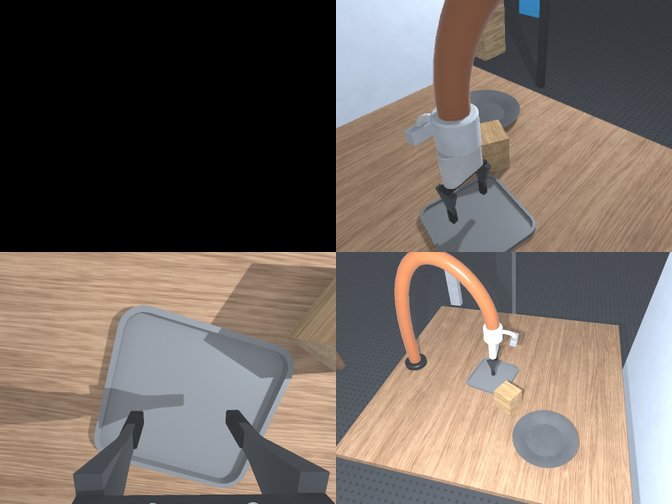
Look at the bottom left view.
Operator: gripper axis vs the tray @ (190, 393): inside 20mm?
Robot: yes
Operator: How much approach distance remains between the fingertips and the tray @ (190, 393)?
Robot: 4.2cm or so.
